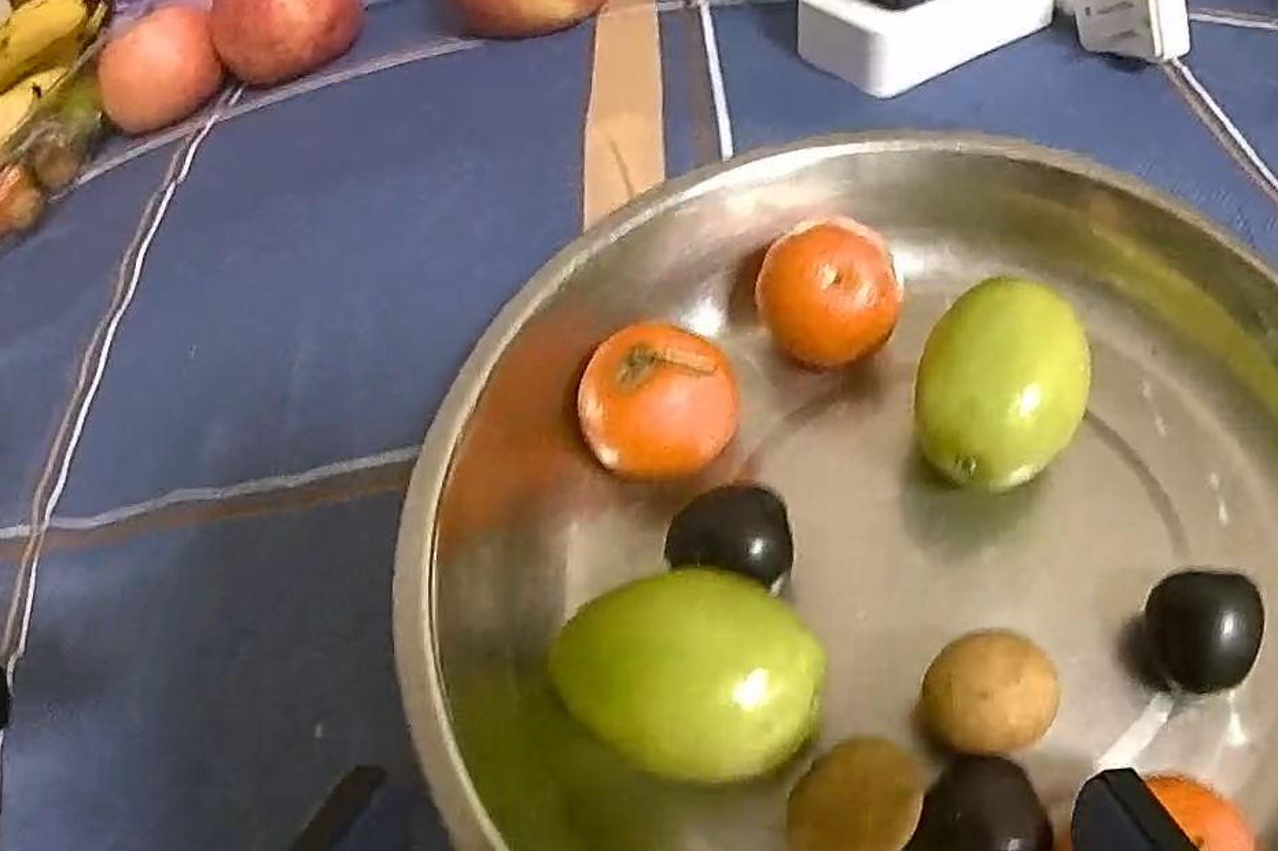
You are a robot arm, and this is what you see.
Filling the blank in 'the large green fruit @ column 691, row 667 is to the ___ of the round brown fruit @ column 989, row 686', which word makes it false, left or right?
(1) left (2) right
2
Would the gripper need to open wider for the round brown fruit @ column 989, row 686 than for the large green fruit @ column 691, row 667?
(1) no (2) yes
1
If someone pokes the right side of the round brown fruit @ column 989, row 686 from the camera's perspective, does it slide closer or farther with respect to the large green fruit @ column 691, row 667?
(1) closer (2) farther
1
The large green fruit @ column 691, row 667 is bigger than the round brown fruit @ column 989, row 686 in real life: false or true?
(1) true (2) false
1
